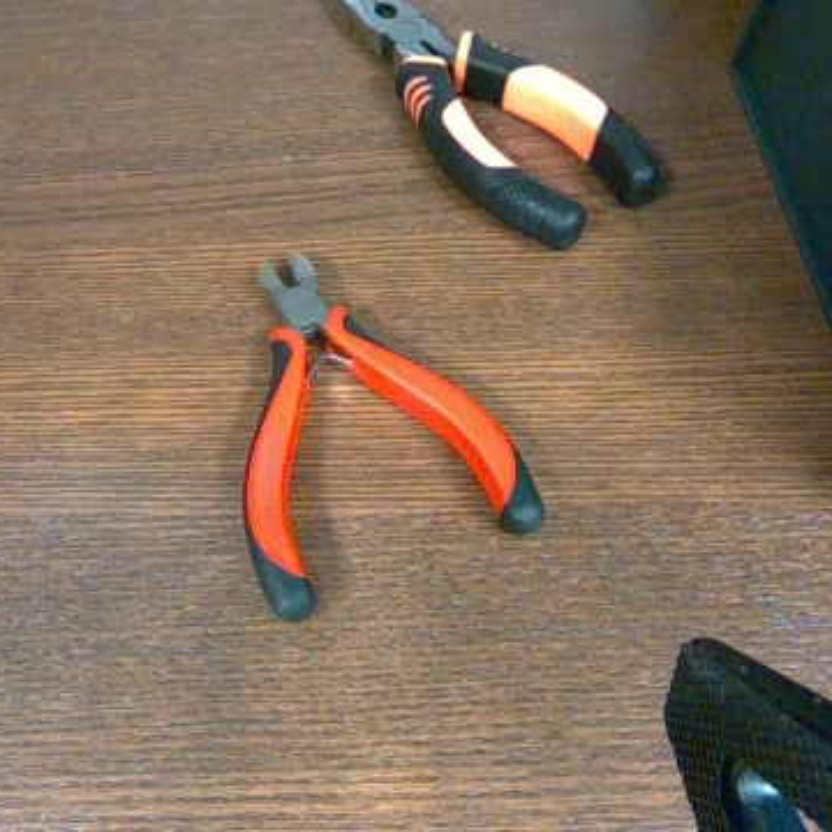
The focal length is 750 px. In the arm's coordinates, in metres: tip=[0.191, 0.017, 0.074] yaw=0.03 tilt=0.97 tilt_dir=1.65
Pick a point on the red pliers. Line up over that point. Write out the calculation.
Red pliers: pixel (414, 389)
Where the gripper would land: (345, 751)
Gap right in the picture ≈ 0.021 m
Gap up in the picture ≈ 0.088 m
Picture right, in the arm's axes = (cos(yaw), sin(yaw)) = (cos(0.03), sin(0.03)) = (1.000, 0.030)
Picture up, in the arm's axes = (-sin(yaw), cos(yaw)) = (-0.030, 1.000)
Move = gap right * picture right + gap up * picture up = 0.021 * (1.000, 0.030) + 0.088 * (-0.030, 1.000) = (0.018, 0.089) m
Target = tip + move = (0.191, 0.017) + (0.018, 0.089) = (0.209, 0.106) m
Distance to move = sqrt(0.018^2 + 0.089^2) = 0.091 m
Lined up already (within 0.02 m)? 0.091 >= 0.02, so no
